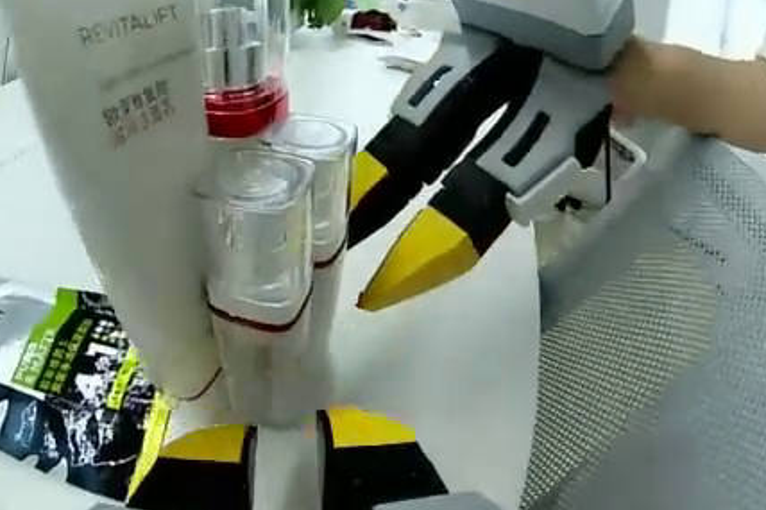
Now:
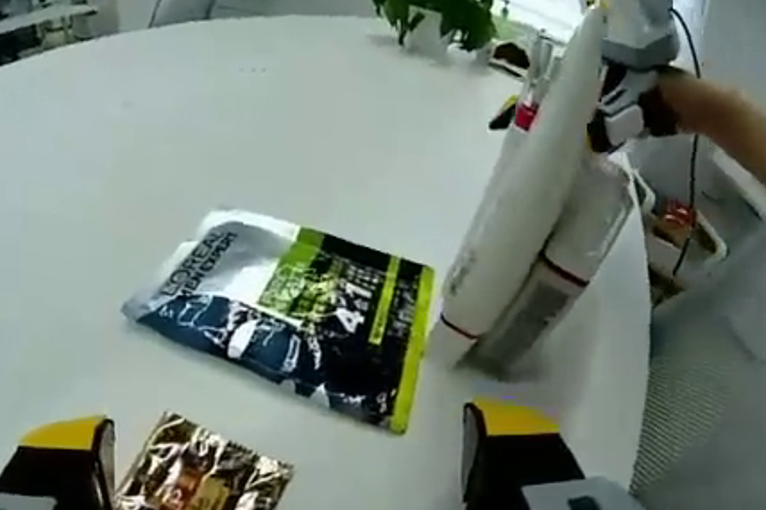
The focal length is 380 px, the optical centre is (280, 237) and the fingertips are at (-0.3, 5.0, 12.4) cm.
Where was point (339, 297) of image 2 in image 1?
[81, 361]
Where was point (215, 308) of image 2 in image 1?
out of view
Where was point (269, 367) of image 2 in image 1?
[16, 446]
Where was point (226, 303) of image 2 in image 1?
out of view
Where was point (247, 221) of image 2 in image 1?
[18, 292]
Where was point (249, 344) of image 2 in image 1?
[3, 424]
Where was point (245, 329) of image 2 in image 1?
[0, 409]
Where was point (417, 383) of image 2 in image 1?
[159, 448]
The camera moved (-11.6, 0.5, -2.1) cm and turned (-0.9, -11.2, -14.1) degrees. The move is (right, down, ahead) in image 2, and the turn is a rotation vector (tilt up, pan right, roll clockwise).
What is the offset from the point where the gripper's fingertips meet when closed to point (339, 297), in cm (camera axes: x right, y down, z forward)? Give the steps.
Same point in image 1: (81, 361)
Lens distortion: too large to triangulate
Depth by eye ≈ 21.3 cm
Right of the camera = (x - centre x) * depth / focal length = (339 - 280) * 21.3 / 380 = 3.3 cm
Down from the camera = (y - centre y) * depth / focal length = (297 - 237) * 21.3 / 380 = 3.4 cm
Offset = (right, down, depth) - fingertips = (3.3, 3.4, 21.3) - (-0.3, 5.0, 12.4) = (3.6, -1.6, 8.9) cm
Would closing now pinch that exact spot? no
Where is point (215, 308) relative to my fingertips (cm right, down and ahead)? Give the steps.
Same point in image 1: out of view, so can't triangulate
Depth by eye ≈ 20.1 cm
Right of the camera = (x - centre x) * depth / focal length = (215 - 280) * 20.1 / 380 = -3.4 cm
Down from the camera = (y - centre y) * depth / focal length = (308 - 237) * 20.1 / 380 = 3.8 cm
Offset = (right, down, depth) - fingertips = (-3.4, 3.8, 20.1) - (-0.3, 5.0, 12.4) = (-3.1, -1.2, 7.7) cm
Would closing now pinch that exact spot? no
